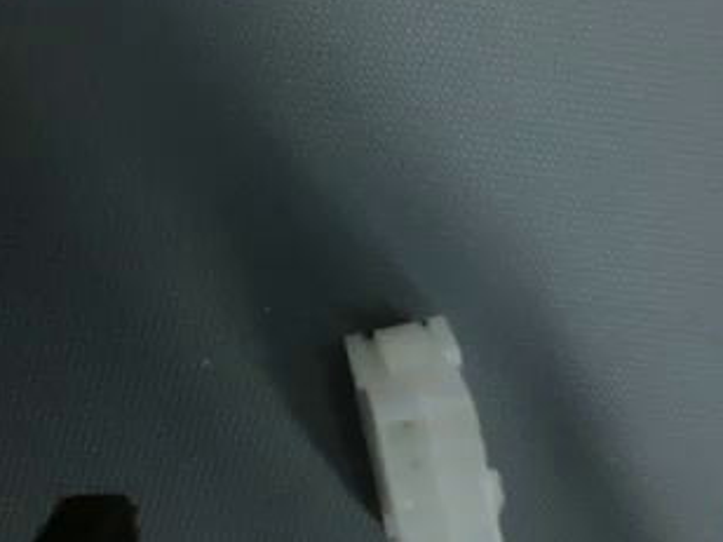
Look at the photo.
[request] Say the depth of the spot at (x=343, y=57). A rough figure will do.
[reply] about 6 inches
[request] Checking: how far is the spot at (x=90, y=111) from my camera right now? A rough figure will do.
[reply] about 6 inches
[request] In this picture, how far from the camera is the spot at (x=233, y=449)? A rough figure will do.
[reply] about 7 inches
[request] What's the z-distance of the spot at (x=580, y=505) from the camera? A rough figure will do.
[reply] about 7 inches
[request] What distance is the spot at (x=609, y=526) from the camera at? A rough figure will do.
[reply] about 7 inches
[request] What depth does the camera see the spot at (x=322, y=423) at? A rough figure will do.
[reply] about 7 inches
